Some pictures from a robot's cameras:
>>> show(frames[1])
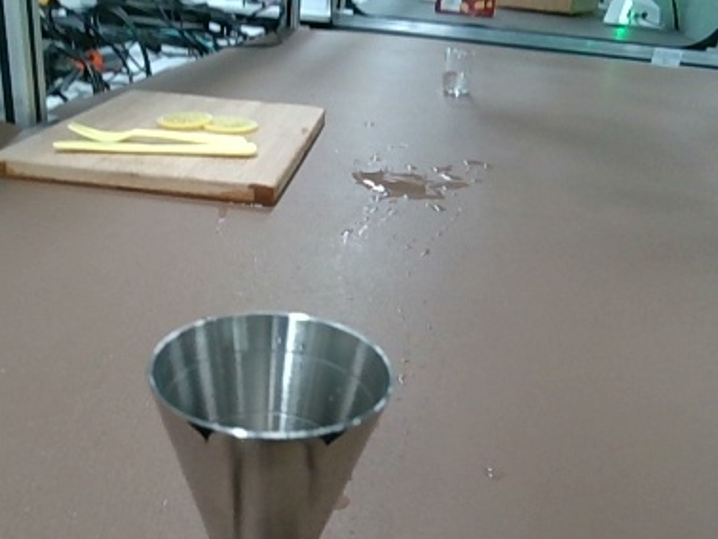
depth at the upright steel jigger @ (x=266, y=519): 0.132 m
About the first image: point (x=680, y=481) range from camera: 0.316 m
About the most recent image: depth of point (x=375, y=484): 0.289 m
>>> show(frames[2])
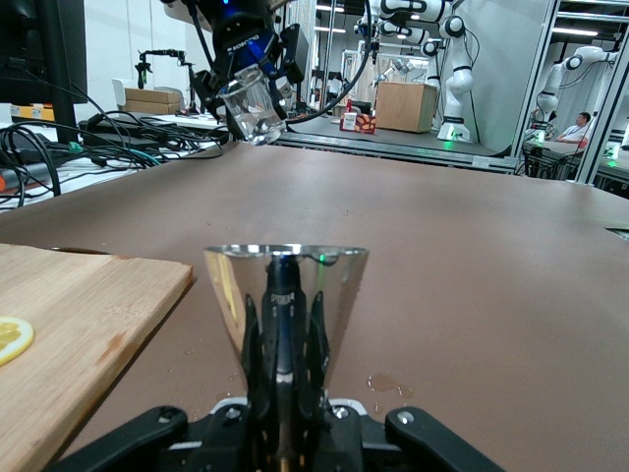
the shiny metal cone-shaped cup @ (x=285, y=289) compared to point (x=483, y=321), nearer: The shiny metal cone-shaped cup @ (x=285, y=289)
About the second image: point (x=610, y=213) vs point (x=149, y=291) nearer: Point (x=149, y=291)
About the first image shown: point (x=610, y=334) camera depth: 0.438 m
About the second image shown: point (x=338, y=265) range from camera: 0.103 m
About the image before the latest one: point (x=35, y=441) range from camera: 0.289 m
